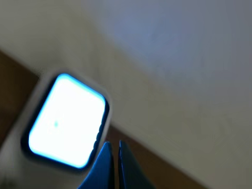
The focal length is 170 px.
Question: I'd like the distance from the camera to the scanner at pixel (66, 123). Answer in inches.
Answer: 6 in

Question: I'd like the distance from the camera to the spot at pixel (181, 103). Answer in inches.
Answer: 10 in

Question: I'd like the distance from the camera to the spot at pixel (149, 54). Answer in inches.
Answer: 8 in

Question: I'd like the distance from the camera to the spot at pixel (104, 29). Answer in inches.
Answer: 7 in

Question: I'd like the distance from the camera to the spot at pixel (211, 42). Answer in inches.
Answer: 8 in

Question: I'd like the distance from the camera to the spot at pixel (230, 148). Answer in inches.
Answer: 13 in

